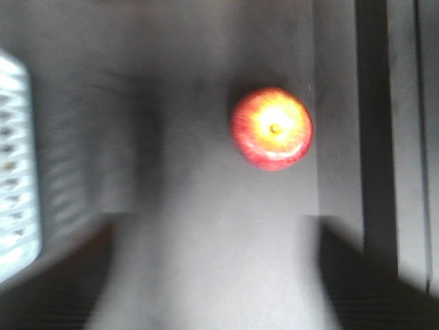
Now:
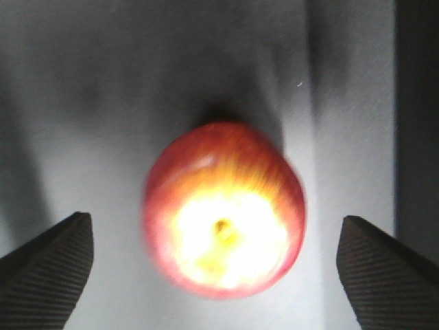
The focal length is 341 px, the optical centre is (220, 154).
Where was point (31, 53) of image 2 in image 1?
[165, 60]
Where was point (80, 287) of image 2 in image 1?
on the gripper
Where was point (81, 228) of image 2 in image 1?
on the gripper
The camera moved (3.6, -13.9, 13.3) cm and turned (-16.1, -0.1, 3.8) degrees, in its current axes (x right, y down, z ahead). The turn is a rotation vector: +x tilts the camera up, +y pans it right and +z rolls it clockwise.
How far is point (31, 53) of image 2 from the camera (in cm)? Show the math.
Match in image 1: (165, 60)
Lens distortion: small
With the camera's turn undone = (165, 60) rotated by (16.1, 0.1, -3.8) degrees = (148, -50)
Shift in x = 148 − 31 = 117 px
Pixels from centre = 148 − 220 = -72 px
Depth = (focal length × move right − pixels from centre × move ahead) / shift = (341 × 3.6 − (-72) × 13.3) / 117 = (1227.6 − (-957.6)) / 117 = 2185.2 / 117 = 18.7 cm
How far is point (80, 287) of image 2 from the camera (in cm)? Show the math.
Match in image 1: it moves with the camera, so can't triangulate
Depth ≈ 11.1 cm
